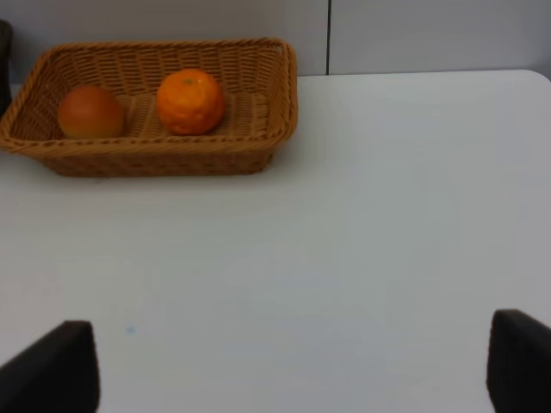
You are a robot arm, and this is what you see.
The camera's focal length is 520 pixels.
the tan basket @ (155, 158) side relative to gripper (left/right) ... left
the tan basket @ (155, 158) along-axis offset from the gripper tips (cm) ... 40.1
